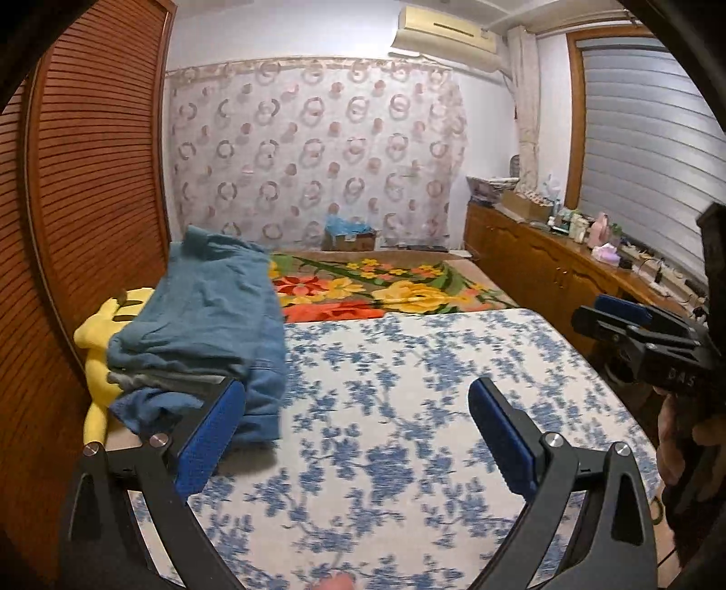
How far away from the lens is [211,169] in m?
1.674

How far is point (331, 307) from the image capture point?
1.021 meters

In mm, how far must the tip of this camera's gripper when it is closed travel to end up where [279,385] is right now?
163

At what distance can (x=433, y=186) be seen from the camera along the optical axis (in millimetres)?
2002

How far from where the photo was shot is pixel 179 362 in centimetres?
19.8

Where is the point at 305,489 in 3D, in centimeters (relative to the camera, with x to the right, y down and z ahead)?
(-4.9, 17.7, 22.4)

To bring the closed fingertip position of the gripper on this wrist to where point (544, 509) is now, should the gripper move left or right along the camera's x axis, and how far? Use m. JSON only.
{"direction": "right", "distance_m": 0.043}

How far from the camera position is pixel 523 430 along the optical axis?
71 mm

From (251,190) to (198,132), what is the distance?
25.56 inches

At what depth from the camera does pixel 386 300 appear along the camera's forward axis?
1087 millimetres

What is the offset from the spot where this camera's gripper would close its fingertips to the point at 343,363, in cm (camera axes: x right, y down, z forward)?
(-1.9, 4.6, 25.5)

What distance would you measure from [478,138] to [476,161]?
20.8 cm

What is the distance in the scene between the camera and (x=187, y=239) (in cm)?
30.2

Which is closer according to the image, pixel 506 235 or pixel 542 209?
pixel 542 209

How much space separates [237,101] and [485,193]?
2.008 m

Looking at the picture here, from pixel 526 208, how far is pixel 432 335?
1650 millimetres

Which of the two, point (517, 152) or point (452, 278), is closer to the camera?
point (452, 278)

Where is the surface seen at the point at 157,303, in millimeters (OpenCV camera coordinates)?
(-241, -2, 278)

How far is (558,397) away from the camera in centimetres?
31.9

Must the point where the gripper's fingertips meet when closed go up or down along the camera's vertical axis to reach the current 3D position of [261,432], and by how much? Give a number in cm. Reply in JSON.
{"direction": "down", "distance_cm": 8.2}

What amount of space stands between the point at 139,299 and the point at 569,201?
2400 mm

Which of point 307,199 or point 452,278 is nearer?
point 452,278

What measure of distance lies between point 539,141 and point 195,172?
104.18 inches

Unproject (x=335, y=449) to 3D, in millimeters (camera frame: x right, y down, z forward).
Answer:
(-22, 152, 268)

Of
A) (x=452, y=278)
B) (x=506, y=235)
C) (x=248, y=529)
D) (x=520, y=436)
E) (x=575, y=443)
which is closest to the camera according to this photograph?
(x=520, y=436)

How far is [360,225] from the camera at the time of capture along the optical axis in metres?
2.027

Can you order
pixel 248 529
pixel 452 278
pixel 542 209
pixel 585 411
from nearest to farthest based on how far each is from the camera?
1. pixel 248 529
2. pixel 585 411
3. pixel 452 278
4. pixel 542 209
